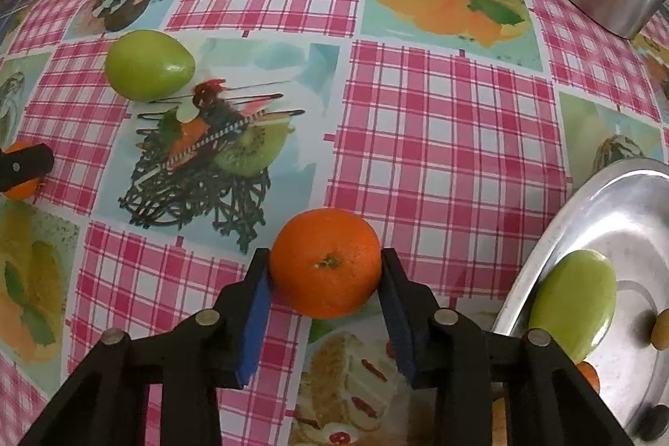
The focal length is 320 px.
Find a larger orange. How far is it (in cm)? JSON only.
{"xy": [324, 263], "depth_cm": 9.6}
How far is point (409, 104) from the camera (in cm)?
14.8
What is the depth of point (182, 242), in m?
0.133
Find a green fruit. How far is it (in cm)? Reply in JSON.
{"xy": [147, 65], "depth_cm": 13.2}
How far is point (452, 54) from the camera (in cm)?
15.6
